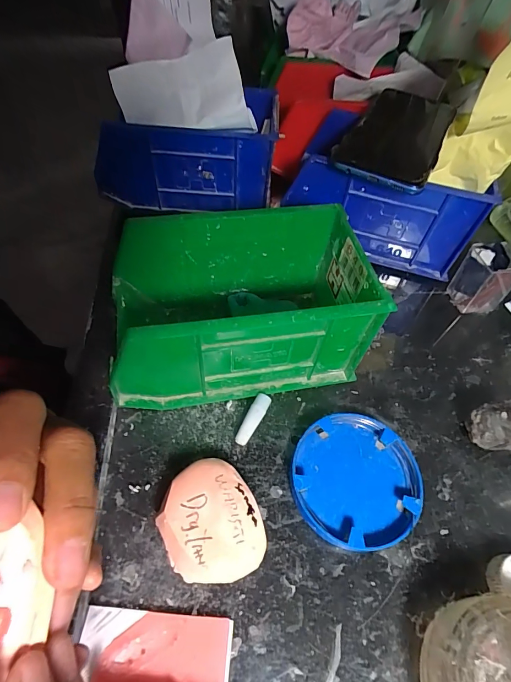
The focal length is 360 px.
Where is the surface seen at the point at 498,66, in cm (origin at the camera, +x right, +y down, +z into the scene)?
(14.2, -16.1, 21.4)

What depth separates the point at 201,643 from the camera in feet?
0.611

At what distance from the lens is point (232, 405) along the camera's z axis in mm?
263

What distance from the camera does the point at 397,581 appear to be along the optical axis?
0.684ft

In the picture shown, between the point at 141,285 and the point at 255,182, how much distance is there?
0.159m

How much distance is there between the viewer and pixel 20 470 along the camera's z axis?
11.1cm

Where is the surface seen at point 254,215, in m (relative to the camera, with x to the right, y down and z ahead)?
(-0.001, -0.086, 0.249)

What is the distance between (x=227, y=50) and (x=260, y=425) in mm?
303

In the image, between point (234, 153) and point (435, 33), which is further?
point (435, 33)

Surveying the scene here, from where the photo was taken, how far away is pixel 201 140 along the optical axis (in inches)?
12.64

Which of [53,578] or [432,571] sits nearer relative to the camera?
[53,578]

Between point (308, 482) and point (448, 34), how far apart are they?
511 mm

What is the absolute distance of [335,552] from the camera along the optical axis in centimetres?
21.6

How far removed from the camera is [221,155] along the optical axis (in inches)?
13.08

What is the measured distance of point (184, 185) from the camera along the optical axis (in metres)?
0.360

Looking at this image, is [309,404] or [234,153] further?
[234,153]

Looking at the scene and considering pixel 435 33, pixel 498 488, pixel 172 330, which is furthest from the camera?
pixel 435 33

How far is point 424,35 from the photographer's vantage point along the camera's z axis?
423 mm

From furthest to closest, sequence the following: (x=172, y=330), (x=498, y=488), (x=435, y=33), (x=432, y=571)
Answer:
(x=435, y=33) → (x=498, y=488) → (x=432, y=571) → (x=172, y=330)

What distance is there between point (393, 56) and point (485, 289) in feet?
0.948

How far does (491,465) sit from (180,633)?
8.66 inches

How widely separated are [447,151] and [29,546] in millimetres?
347

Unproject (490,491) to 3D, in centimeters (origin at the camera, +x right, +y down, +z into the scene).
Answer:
(15.5, 9.9, 24.0)
